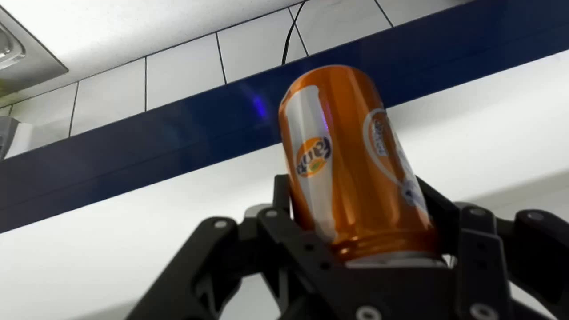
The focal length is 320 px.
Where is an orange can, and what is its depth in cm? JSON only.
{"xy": [358, 201], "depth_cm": 12.5}
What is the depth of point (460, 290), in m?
0.075
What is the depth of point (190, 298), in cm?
8.1
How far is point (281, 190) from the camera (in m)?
0.146
